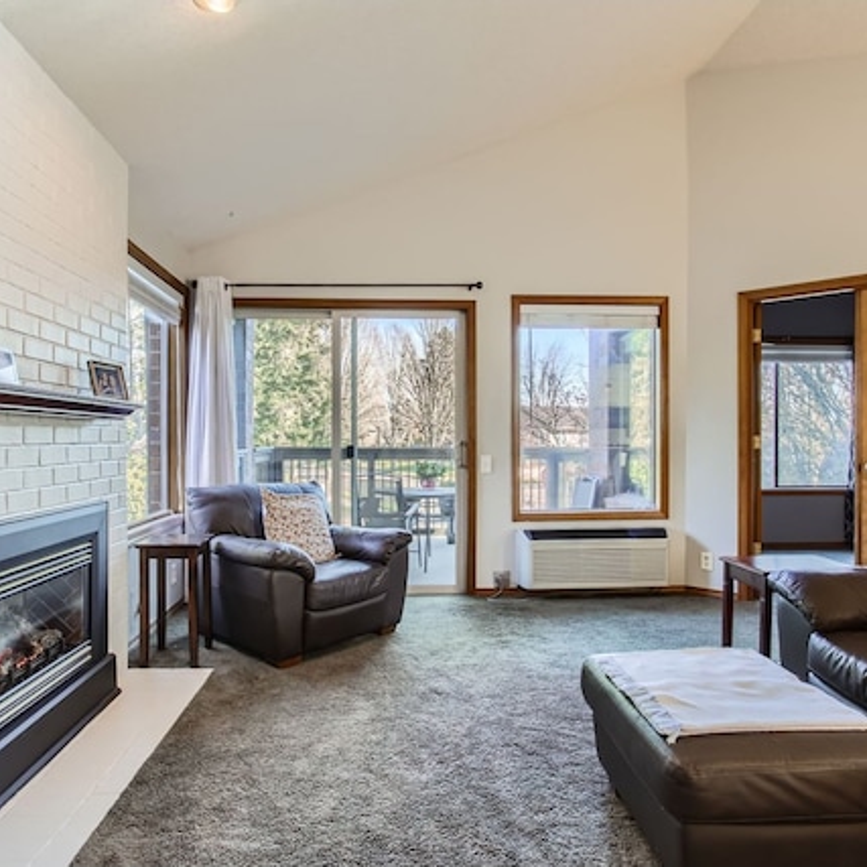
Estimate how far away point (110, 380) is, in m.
2.680
